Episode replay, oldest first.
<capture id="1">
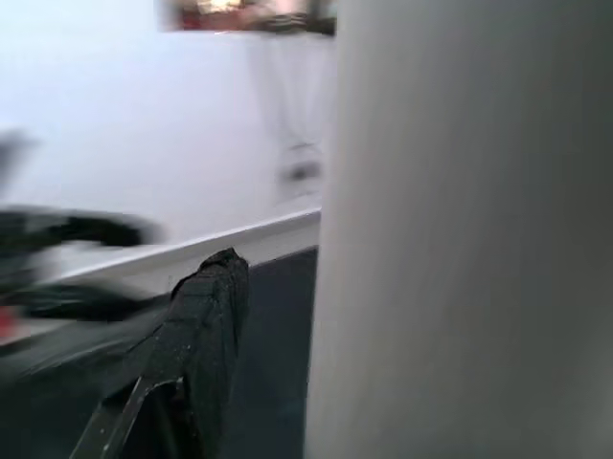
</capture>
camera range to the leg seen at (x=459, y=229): 1.5 inches
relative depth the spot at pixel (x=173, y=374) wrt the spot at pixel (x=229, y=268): -1.2 inches
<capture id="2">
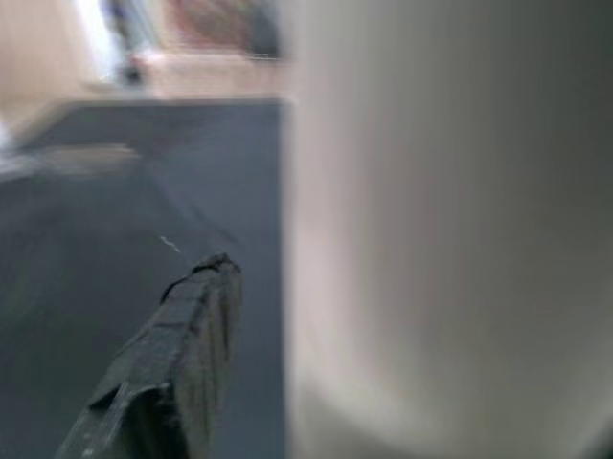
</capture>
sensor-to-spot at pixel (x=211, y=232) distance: 12.4 inches
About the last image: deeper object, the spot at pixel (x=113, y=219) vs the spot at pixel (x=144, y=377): The spot at pixel (x=113, y=219)
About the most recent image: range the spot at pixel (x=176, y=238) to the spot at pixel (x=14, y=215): 6.3 inches
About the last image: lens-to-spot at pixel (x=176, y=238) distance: 12.2 inches
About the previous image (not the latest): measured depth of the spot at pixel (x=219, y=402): 2.9 inches
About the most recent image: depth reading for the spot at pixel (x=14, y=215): 13.4 inches
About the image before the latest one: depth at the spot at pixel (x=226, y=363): 3.0 inches
